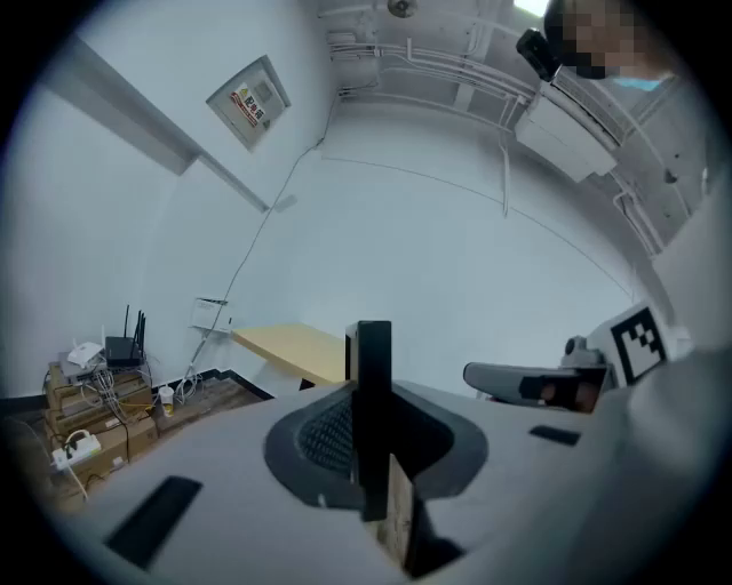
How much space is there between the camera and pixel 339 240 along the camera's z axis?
1.180 meters

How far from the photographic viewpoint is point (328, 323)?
112.9 cm

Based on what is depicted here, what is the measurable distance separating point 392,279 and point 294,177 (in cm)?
113.0

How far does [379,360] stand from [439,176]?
5.043ft

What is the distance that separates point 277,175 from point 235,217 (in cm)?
45.3

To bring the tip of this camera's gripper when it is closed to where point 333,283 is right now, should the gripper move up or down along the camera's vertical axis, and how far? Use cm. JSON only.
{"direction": "up", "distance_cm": 11.1}

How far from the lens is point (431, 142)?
1.186 m

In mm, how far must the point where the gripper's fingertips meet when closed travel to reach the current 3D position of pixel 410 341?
1031

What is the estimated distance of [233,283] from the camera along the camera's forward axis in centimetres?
114.8

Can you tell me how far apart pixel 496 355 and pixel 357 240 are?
4.194 feet

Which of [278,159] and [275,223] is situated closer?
[278,159]

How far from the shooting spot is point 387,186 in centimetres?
119.1

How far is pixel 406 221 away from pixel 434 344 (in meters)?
0.864

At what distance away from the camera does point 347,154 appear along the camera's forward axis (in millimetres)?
1259

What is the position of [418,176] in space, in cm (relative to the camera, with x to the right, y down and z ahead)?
(39.1, -91.3, 117.9)

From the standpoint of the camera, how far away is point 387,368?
93 millimetres

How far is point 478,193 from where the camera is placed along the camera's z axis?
1.116 metres

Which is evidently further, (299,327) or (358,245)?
(358,245)

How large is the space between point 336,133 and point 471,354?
2211mm

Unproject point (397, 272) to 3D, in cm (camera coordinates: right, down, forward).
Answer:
(19.3, -13.2, 112.2)

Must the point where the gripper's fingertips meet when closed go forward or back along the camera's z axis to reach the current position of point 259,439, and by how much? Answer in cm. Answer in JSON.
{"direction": "back", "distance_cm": 6.6}

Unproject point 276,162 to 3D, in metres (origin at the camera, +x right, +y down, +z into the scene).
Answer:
(-0.673, -0.953, 1.000)

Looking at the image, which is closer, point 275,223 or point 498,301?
point 498,301

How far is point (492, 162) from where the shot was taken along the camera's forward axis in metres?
1.120

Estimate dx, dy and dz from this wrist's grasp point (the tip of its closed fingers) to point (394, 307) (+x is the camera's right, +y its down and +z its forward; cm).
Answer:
(15.9, 4.7, 99.2)
